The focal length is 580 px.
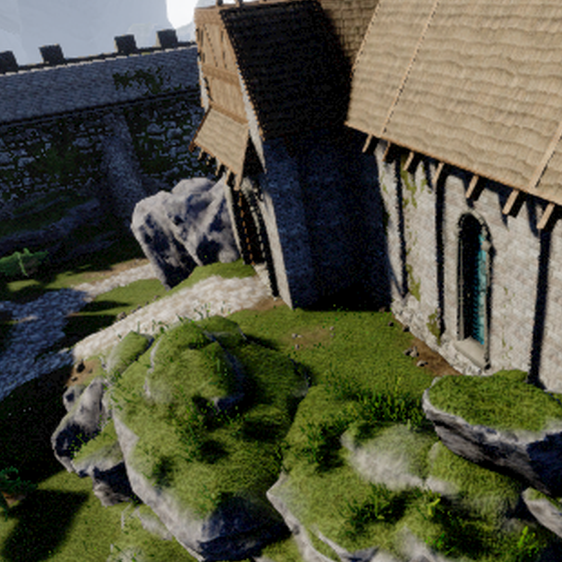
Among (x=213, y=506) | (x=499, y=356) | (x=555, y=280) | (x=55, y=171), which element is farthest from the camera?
(x=55, y=171)

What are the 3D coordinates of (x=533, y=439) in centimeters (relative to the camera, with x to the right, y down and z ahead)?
(421, 264, 892)

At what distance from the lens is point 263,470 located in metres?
13.1

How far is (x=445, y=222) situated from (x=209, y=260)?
13012 mm

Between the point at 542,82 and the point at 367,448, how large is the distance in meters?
8.27

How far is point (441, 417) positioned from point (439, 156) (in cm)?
654

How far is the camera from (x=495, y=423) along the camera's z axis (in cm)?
940

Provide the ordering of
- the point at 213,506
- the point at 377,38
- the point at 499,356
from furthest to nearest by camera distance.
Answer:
the point at 377,38, the point at 499,356, the point at 213,506

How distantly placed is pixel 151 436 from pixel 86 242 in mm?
27340

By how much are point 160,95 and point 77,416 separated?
2936 cm

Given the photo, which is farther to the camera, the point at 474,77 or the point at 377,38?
the point at 377,38

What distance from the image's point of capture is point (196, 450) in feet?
46.0

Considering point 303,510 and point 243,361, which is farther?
point 243,361

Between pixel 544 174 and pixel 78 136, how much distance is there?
38688mm

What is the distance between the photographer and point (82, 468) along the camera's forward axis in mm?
17732

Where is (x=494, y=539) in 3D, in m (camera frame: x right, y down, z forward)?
(3.83, 4.67, 9.57)

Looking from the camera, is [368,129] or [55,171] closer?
[368,129]

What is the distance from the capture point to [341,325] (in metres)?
19.0

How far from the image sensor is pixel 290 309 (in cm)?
2012

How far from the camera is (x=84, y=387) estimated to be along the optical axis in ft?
69.8

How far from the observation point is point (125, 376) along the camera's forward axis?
17370 mm

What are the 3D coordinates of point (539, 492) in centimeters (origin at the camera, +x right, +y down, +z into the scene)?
(479, 392, 983)

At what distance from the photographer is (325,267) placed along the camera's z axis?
20525 millimetres
